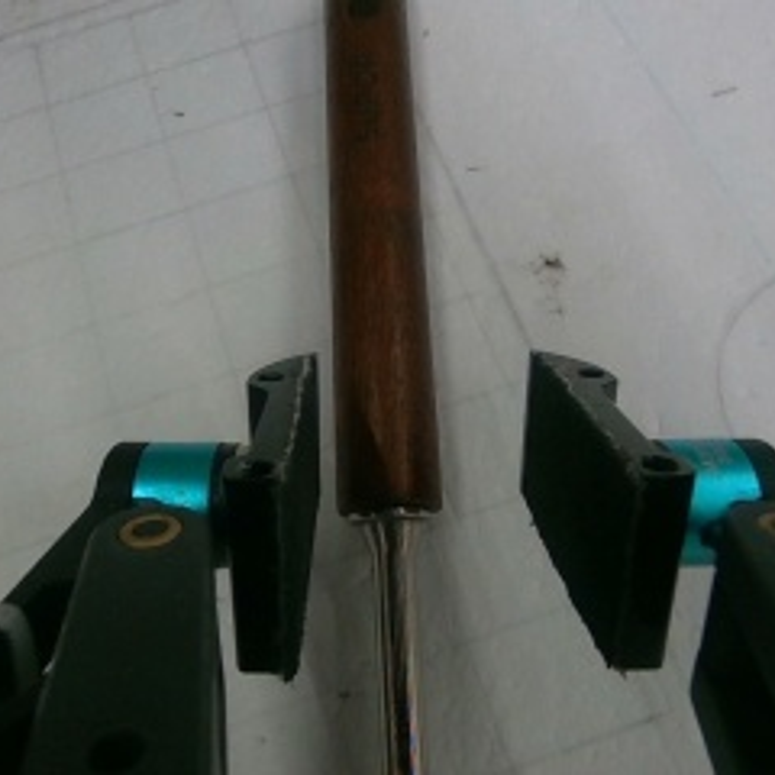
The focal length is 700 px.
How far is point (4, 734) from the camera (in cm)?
5.2
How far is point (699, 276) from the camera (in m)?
0.134
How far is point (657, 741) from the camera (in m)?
0.108
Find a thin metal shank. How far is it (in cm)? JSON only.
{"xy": [389, 527], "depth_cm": 11.0}
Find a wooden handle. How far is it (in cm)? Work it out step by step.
Position in the image: (382, 340)
Edge pixels: (333, 258), (420, 252)
Size in pixels = sqrt((420 - 333)^2 + (258 - 252)^2) = 87 px
Actual size: about 1.6 cm
Distance from the camera = focal length * actual size / size in pixels = 700 * 1.6 / 87 = 12.9 cm
